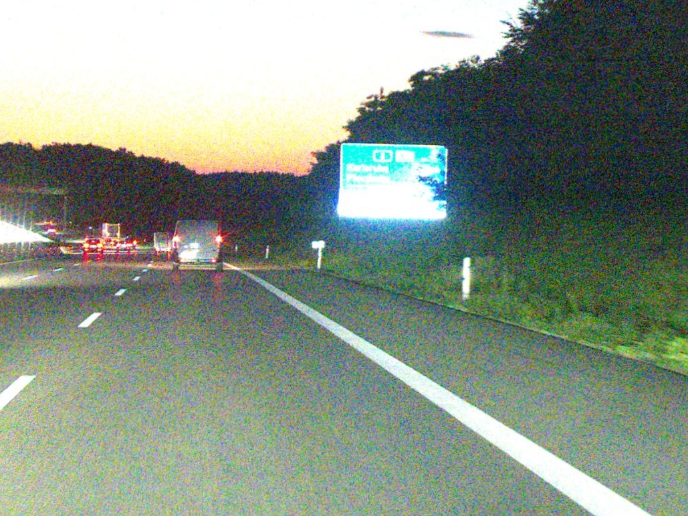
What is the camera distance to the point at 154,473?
13.8 meters

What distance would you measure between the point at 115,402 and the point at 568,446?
480cm

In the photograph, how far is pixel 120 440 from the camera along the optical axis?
52.6ft

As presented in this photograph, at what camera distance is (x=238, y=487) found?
1322 centimetres

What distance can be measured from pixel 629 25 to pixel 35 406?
33.4 m

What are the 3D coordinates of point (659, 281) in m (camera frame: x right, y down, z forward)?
(6.28, 0.46, 46.01)

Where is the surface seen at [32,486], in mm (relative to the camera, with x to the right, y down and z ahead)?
(-1786, 1304, 13076)

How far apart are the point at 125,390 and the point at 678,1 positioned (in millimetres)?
30993

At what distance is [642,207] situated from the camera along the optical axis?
60.4 m

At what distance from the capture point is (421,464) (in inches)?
577

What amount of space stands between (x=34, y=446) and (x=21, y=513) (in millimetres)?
3404

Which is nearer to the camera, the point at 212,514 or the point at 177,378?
the point at 212,514

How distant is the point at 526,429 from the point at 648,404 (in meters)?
2.85

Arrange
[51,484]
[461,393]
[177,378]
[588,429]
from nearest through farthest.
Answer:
[51,484] → [588,429] → [461,393] → [177,378]

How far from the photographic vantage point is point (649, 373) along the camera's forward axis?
2432 cm

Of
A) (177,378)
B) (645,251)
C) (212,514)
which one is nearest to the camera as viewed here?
(212,514)

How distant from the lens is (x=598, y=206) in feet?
193

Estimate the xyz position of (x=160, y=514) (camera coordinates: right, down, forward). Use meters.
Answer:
(-0.96, 1.34, 11.97)

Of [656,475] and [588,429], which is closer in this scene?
[656,475]

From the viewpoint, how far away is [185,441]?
16.0 m

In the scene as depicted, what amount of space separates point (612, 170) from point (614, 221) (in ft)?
6.25

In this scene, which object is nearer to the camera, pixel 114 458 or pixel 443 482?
pixel 443 482

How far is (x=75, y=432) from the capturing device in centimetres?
1664
